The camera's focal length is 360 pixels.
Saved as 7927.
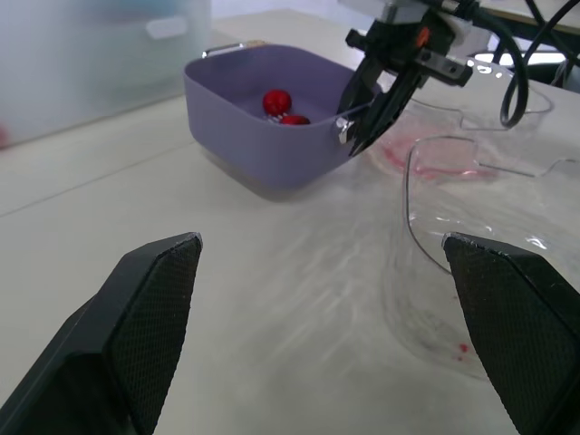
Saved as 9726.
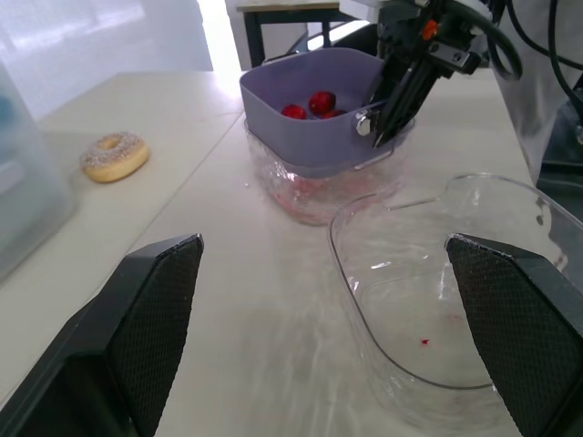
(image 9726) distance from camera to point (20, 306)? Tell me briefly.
0.312 metres from the camera.
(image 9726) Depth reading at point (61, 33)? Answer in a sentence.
Point (61, 33) sits about 0.789 metres away.
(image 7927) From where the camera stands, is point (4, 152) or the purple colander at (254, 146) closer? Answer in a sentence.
The purple colander at (254, 146) is closer to the camera.
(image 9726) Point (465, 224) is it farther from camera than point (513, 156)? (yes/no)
No.
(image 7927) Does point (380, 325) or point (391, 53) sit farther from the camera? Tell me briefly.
Looks like point (391, 53).
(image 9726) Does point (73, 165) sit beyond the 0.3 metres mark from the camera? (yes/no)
Yes.
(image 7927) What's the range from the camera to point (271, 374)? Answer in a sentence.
I'd estimate 0.185 metres.
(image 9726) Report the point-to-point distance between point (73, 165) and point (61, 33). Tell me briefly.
0.494 metres or so.
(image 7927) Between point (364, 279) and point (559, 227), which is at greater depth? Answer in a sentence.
I'd go with point (559, 227).
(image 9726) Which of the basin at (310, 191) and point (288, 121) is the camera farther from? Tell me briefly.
the basin at (310, 191)
